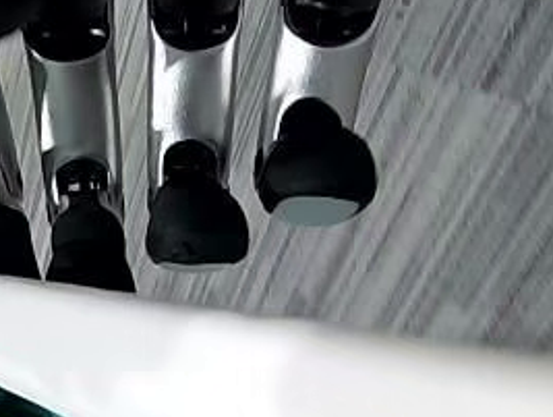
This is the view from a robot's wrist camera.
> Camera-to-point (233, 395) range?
It's about 5.8 cm away.
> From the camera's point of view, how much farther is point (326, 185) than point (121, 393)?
That's about 5.8 cm.
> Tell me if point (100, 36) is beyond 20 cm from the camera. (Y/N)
N
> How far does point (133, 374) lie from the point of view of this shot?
The camera is 6.7 cm from point (133, 374).
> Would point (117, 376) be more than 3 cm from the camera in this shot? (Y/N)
Y
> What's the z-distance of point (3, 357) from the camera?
Close to 8.2 cm.
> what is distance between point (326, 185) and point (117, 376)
Roughly 6.6 cm.
